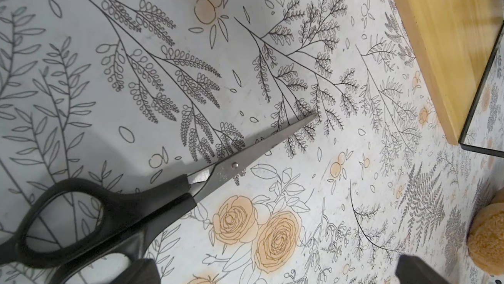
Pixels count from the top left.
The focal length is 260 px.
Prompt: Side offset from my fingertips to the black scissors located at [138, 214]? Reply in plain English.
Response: Something like 0.056 m left.

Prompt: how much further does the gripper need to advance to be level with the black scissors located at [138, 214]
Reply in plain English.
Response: It's 0.018 m.

